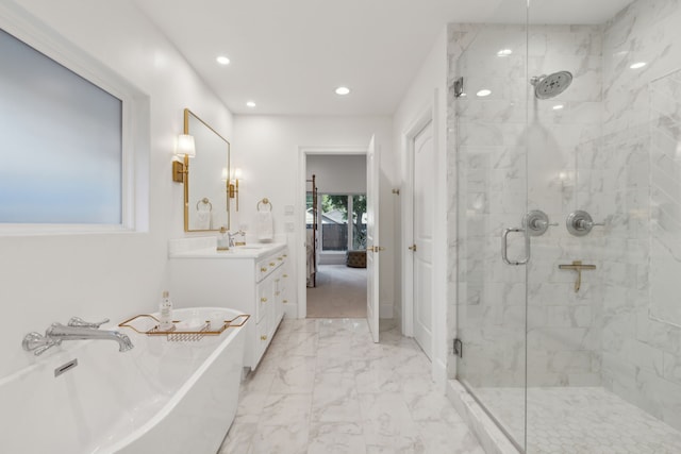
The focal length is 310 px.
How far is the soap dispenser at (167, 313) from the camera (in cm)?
179.0
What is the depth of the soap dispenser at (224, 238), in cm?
272.7
